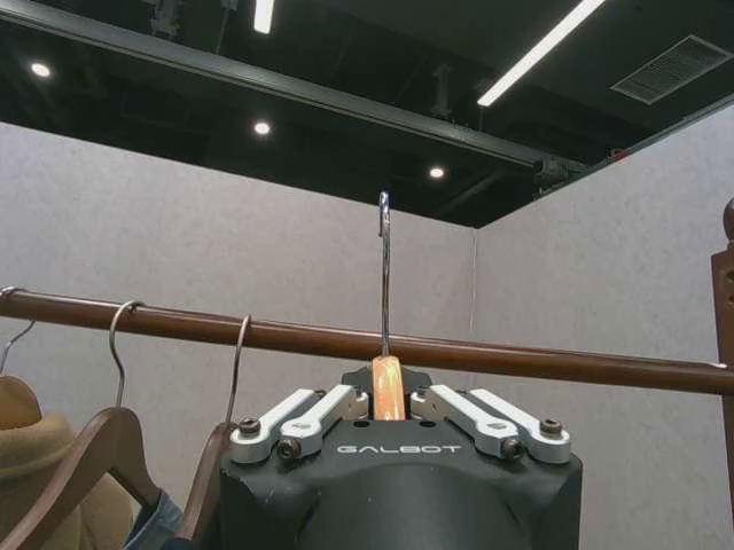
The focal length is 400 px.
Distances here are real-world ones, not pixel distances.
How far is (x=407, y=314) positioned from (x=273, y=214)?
446mm

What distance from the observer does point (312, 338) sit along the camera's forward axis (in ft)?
1.093

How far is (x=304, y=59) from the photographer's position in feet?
10.145

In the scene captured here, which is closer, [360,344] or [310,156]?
[360,344]

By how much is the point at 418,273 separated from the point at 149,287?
79.6cm

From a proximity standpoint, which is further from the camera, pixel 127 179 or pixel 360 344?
pixel 127 179

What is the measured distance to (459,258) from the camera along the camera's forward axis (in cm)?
112.1

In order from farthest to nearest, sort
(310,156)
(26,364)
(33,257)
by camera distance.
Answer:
(310,156) > (33,257) > (26,364)

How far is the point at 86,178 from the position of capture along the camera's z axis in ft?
3.813

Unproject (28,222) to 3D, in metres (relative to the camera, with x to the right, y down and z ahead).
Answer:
(-0.922, -0.093, 1.066)

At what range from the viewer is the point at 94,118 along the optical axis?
316.2 cm

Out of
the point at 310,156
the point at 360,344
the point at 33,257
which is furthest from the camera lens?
the point at 310,156

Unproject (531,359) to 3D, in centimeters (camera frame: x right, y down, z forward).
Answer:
(13.4, 8.4, 32.8)

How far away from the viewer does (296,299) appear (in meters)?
1.125

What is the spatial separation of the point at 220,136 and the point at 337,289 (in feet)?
9.402

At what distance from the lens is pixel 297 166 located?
11.759 feet

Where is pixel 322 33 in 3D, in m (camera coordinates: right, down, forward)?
(-0.341, -1.696, 3.013)

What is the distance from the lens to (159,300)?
4.080ft

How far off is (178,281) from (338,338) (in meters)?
0.995

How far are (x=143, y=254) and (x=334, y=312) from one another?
0.580 m

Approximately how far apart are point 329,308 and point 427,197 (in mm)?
2880

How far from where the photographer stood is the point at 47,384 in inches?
35.73

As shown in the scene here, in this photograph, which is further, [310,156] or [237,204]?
[310,156]
